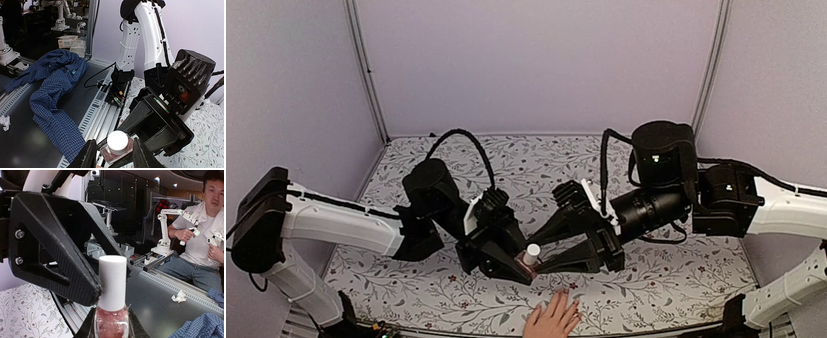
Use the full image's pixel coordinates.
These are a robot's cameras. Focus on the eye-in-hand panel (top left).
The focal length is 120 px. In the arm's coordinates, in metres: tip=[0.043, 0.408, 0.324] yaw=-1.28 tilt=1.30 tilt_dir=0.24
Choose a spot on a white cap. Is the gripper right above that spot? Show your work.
White cap: pixel (117, 141)
Where the gripper would land: (114, 144)
Offset right in the picture ≈ 0.000 m
Offset up in the picture ≈ -0.003 m
Picture right, in the arm's axes = (cos(yaw), sin(yaw)) = (cos(-1.28), sin(-1.28)) = (0.287, -0.958)
Picture up, in the arm's axes = (-sin(yaw), cos(yaw)) = (0.958, 0.287)
Move = offset right * picture right + offset up * picture up = 0.000 * (0.287, -0.958) + (-0.003) * (0.958, 0.287) = (-0.003, -0.001) m
Goal = tip + move = (0.043, 0.408) + (-0.003, -0.001) = (0.040, 0.407) m
Distance to move = sqrt((-0.003)^2 + (-0.001)^2) = 0.003 m
Lined up (within 0.02 m)? 0.003 < 0.02, so yes
